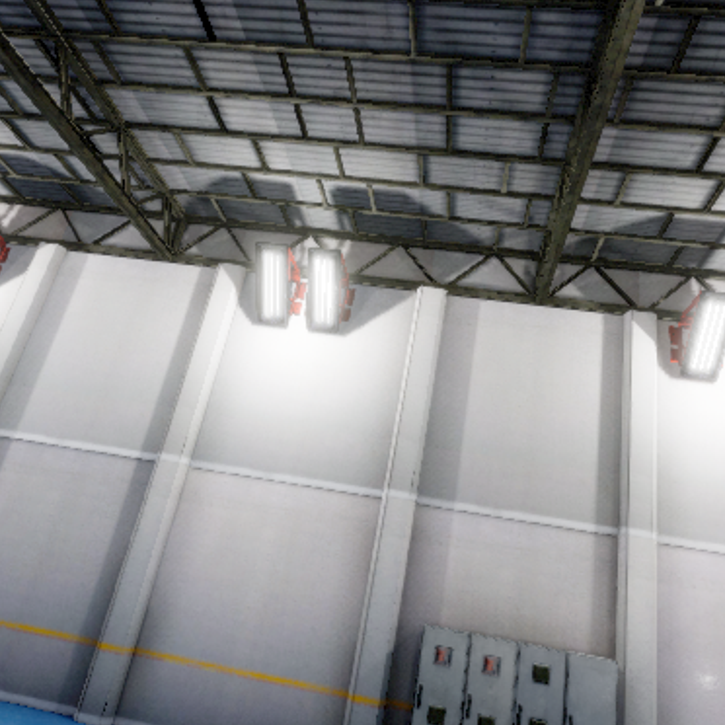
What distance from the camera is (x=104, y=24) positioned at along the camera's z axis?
28.8 feet

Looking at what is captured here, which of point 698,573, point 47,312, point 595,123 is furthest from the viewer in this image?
point 47,312

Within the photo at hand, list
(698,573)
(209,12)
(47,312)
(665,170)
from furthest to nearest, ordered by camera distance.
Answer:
(47,312)
(698,573)
(665,170)
(209,12)

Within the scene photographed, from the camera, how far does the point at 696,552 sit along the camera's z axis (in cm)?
991

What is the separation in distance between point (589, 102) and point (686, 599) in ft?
25.0

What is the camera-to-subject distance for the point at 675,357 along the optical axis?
11035 millimetres

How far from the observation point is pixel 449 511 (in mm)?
10622

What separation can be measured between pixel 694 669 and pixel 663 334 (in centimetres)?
546

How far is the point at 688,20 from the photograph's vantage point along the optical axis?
6.85 meters

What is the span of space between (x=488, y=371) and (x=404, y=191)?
3615mm

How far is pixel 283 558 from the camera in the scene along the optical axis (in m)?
10.7

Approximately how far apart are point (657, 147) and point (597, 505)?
5781 mm

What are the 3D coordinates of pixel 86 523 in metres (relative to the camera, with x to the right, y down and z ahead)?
(-4.76, 2.76, 11.34)

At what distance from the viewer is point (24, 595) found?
11042 millimetres

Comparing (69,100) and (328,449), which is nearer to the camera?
(69,100)

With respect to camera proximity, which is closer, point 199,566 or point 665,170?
point 665,170

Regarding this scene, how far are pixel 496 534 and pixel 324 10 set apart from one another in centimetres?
826

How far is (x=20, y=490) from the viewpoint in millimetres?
11714

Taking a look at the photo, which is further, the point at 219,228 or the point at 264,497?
the point at 219,228

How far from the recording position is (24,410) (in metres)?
12.3

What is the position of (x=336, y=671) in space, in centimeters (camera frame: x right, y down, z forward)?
(-37, 475, 1001)

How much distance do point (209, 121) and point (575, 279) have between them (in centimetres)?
729

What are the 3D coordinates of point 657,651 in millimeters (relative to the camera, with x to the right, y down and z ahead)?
(4505, 4367, 9512)
